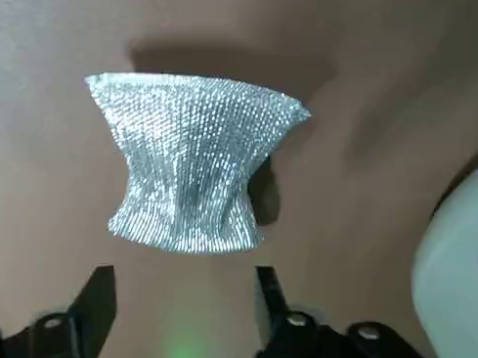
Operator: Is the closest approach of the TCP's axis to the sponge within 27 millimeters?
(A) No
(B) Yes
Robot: (A)
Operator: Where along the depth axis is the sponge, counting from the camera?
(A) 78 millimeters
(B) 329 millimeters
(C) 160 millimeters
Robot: (C)
